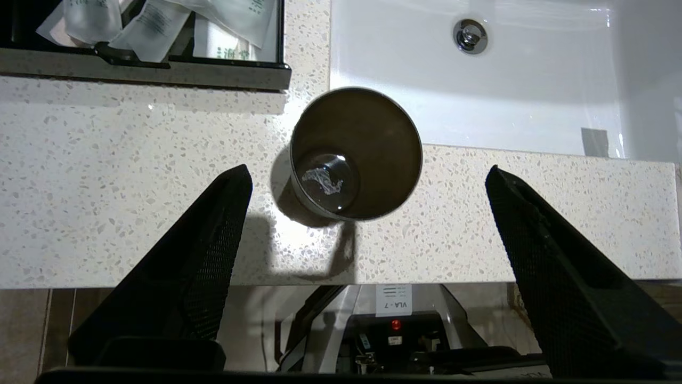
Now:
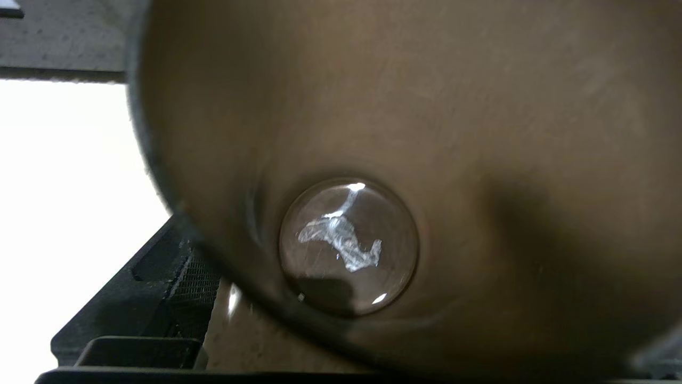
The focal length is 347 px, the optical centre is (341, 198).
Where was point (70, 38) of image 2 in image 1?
[188, 75]
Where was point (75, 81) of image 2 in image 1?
[176, 87]
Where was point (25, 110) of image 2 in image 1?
[153, 105]
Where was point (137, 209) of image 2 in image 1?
[222, 162]
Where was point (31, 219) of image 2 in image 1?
[172, 166]
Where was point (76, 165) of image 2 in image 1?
[187, 138]
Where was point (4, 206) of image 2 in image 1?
[157, 160]
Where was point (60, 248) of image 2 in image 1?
[189, 181]
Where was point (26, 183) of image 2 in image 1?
[165, 147]
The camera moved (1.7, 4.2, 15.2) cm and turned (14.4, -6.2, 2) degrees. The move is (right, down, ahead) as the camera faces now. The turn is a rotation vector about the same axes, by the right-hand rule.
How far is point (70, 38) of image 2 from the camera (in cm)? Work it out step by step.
Same point in image 1: (188, 75)
Lens distortion: small
Corrected for the turn = (188, 75) rotated by (-14.4, 6.2, -2) degrees = (235, 174)
Parallax in x = 235 - 70 = 165 px
Pixels from centre = 235 - 341 = -106 px
Depth = (focal length · move right - pixels from centre · move ahead) / parallax = (347 · 1.7 - (-106) · 15.2) / 165 = (589.9 - (-1611.2)) / 165 = 2201.1 / 165 = 13.3 cm
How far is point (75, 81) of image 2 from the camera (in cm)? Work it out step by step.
Same point in image 1: (176, 87)
Lens distortion: small
Corrected for the turn = (176, 87) rotated by (-14.4, 6.2, -2) degrees = (224, 185)
Parallax in x = 224 - 75 = 149 px
Pixels from centre = 224 - 341 = -117 px
Depth = (focal length · move right - pixels from centre · move ahead) / parallax = (347 · 1.7 - (-117) · 15.2) / 149 = (589.9 - (-1778.4)) / 149 = 2368.3 / 149 = 15.9 cm
